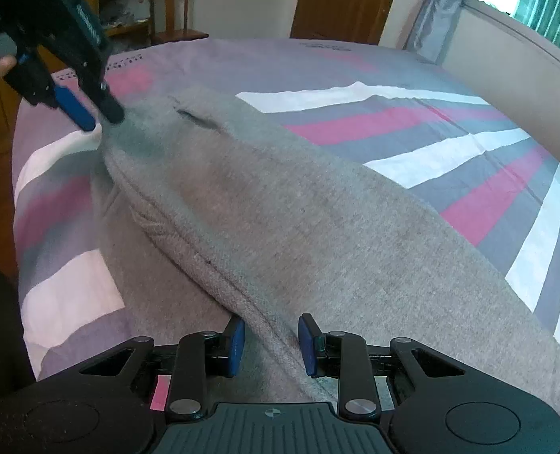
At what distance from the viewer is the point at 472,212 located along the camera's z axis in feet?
0.915

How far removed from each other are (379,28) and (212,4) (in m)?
1.133

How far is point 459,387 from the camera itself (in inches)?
2.17

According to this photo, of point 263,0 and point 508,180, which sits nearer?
point 508,180

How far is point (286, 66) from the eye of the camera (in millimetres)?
467

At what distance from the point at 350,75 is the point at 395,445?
0.601 m

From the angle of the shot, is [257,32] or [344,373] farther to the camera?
[257,32]

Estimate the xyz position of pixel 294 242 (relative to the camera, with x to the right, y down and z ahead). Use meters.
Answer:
(0.008, 0.009, 0.172)

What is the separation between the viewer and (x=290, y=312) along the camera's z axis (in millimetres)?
145

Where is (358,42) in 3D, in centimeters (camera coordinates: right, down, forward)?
(49.8, -116.4, 154.6)

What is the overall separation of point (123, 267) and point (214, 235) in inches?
2.21

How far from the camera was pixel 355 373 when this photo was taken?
0.224 feet

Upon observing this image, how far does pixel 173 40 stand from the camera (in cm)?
140.6

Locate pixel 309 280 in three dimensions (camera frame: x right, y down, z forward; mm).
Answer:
(16, 29, 158)

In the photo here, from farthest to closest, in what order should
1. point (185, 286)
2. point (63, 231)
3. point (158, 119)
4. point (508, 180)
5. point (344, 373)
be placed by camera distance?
point (508, 180) > point (158, 119) > point (63, 231) > point (185, 286) > point (344, 373)

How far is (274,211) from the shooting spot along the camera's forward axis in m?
0.182

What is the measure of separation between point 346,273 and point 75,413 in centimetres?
14.7

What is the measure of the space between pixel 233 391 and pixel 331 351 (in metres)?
0.060

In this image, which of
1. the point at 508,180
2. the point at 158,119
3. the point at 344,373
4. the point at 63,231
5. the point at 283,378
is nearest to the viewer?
the point at 344,373

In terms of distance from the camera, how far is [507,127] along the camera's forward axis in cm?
67.8

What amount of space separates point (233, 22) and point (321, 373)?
2.353 m

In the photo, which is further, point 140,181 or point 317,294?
point 140,181

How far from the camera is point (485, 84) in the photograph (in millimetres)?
1077
